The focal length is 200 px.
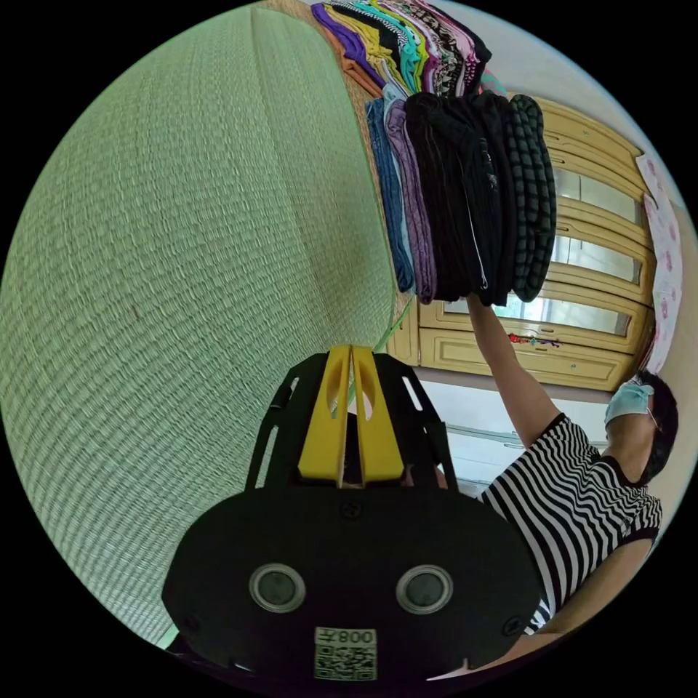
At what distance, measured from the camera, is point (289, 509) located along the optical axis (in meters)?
0.046

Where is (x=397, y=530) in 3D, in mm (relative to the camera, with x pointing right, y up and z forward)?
(12, -46, 42)

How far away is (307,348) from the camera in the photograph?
267 mm

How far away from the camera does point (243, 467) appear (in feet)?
0.607

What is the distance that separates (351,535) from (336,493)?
1.3 centimetres

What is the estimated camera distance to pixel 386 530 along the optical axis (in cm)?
4.2

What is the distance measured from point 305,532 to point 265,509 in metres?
0.013

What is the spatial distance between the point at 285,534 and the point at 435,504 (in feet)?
0.139

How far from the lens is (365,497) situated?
5.0 centimetres

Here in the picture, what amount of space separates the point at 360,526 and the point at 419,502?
18mm

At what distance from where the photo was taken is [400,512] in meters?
0.046

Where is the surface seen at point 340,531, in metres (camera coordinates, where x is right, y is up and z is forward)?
(-0.003, -0.046, 0.042)

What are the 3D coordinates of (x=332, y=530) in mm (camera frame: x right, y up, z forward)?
(-5, -45, 42)

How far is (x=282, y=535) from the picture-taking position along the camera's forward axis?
0.040 metres

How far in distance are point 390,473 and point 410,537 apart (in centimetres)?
2.4

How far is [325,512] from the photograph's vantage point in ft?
0.152

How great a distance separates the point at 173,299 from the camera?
0.120 m
